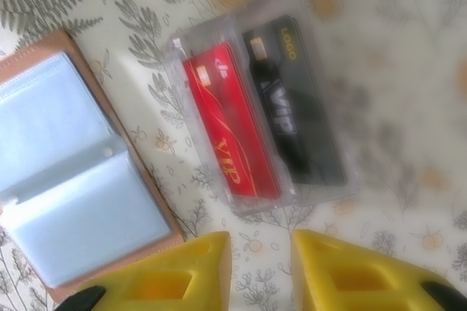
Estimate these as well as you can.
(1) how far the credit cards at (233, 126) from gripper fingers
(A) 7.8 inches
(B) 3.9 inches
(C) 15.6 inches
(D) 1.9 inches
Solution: B
